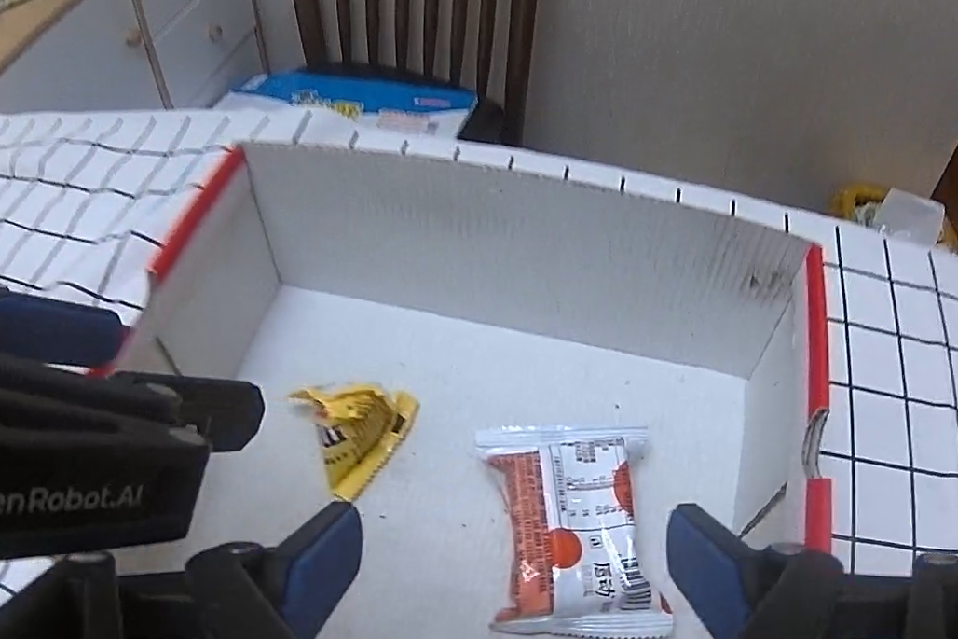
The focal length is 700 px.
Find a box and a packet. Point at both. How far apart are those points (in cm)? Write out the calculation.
Box: at (513, 288), depth ≈ 34.8 cm
Packet: at (576, 571), depth ≈ 27.0 cm
Gap across the image ≈ 12.3 cm
Depth gap = 34.8 - 27.0 = 7.8 cm
Distance = √(gap across the image² + depth gap²) = √(12.3² + 7.8²) = 14.6 cm
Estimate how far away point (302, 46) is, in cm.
107.7
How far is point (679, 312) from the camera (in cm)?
33.4
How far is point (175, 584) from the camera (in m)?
0.082
